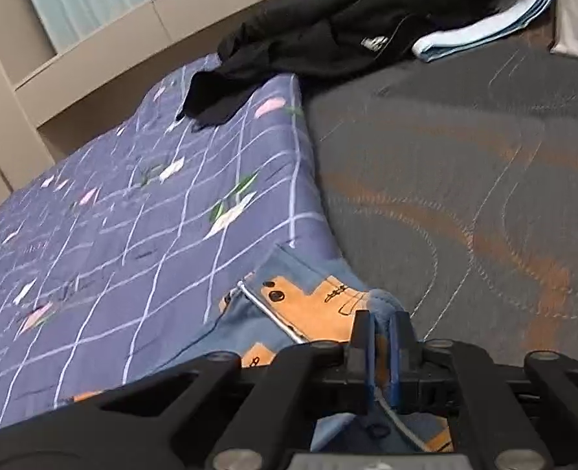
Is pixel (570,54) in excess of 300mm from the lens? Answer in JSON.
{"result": true}
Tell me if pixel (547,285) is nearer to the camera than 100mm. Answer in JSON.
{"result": false}
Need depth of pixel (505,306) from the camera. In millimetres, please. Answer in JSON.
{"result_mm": 241}
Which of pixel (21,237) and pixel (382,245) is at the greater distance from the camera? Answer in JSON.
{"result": "pixel (21,237)"}
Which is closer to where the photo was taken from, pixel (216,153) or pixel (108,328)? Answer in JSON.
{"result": "pixel (108,328)"}
